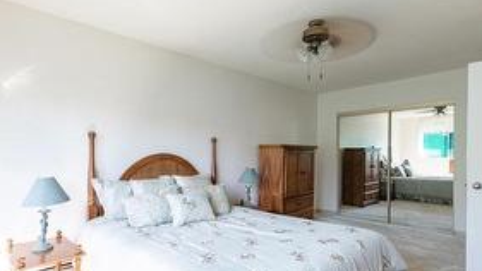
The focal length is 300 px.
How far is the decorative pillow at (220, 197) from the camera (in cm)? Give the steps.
Endpoints: (213, 184), (224, 215)
Physical span ~ 33.2 cm
Apparent span = sqrt((224 - 213)**2 + (215 - 184)**2) = 33 px
Distance from the camera = focal length * physical span / apparent span = 300 * 33.2 / 33 = 301.8 cm
